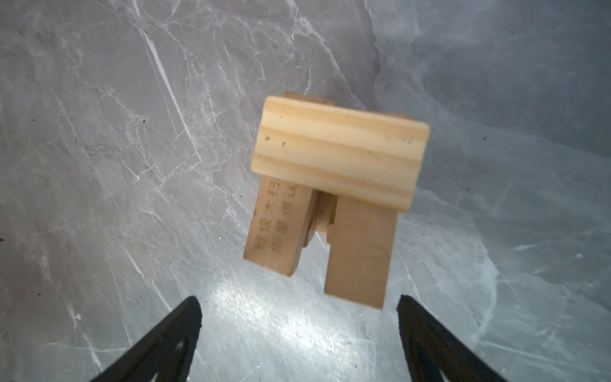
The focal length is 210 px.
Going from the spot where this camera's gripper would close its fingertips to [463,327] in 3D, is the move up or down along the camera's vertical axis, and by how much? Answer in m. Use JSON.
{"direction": "down", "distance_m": 0.040}

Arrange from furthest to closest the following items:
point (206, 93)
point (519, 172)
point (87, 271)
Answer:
point (87, 271)
point (206, 93)
point (519, 172)

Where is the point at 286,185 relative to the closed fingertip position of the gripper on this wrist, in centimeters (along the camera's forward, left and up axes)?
(0.2, 0.4, 5.0)

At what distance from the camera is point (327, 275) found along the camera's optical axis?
9.2 cm

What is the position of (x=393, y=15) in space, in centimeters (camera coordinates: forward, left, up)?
(15.6, -6.9, 11.6)

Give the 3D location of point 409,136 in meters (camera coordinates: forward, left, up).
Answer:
(0.072, -0.037, 0.015)

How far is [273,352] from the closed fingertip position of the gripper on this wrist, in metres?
0.11

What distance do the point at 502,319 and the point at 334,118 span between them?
171 millimetres

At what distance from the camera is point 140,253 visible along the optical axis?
0.20 m

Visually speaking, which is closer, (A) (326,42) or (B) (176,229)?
(A) (326,42)

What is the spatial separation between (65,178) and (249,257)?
0.26 m

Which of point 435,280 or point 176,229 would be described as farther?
point 176,229

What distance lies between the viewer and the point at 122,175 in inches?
8.24

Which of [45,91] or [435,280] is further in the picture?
[45,91]

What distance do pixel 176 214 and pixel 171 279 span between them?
0.06 meters

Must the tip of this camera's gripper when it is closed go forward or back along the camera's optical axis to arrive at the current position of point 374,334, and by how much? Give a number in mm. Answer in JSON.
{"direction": "forward", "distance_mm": 63}

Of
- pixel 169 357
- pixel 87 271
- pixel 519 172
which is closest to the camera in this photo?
pixel 169 357

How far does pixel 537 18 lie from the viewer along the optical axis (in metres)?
0.14

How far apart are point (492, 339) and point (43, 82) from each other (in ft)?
1.52

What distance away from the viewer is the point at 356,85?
0.16 m

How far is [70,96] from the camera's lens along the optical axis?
0.23m

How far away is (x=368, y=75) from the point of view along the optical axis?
0.16 m

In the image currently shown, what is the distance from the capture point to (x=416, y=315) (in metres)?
0.08

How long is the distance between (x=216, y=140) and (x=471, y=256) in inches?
8.24

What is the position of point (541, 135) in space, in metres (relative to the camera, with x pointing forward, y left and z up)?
(0.136, -0.155, 0.030)

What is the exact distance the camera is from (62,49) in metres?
0.23

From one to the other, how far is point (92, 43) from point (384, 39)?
0.932 ft
